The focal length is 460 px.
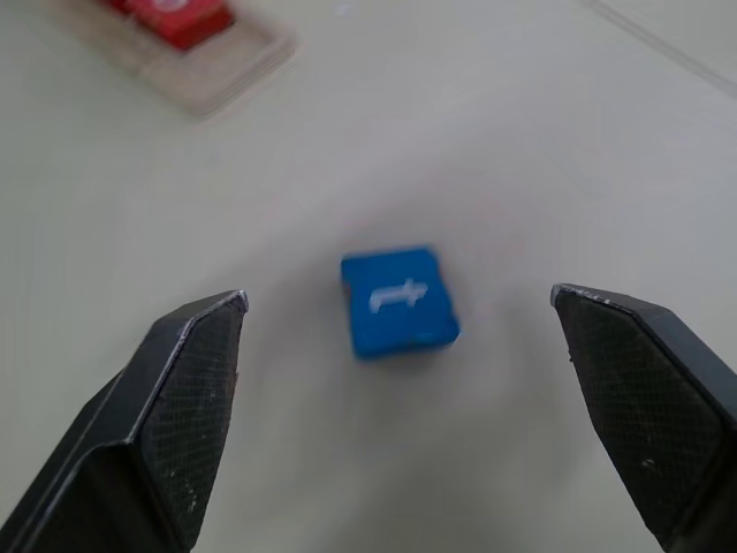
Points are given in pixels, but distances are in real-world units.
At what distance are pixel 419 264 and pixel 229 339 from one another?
0.203 ft

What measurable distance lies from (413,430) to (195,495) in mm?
60

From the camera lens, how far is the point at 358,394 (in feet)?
0.40

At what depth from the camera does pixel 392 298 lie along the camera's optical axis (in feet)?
0.41

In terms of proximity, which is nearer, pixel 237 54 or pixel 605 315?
pixel 605 315

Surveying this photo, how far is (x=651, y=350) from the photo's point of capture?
0.07 metres

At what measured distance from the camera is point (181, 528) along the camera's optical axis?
0.07 meters

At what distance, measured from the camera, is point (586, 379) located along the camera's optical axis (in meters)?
0.09

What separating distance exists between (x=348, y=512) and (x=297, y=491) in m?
0.01

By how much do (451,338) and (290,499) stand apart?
5.5cm

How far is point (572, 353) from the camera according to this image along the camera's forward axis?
95mm

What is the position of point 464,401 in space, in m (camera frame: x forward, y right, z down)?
(0.119, 0.027, 0.033)

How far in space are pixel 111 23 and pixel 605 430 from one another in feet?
0.77

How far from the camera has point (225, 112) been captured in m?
0.18

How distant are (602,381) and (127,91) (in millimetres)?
193

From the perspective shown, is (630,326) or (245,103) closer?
(630,326)

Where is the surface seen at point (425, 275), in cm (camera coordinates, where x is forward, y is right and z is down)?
(12.9, 1.8, 0.0)

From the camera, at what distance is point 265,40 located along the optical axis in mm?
197

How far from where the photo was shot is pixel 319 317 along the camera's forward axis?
134mm

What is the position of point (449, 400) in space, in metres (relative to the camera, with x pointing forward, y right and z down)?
(0.120, 0.023, 0.033)

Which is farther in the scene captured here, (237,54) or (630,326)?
(237,54)
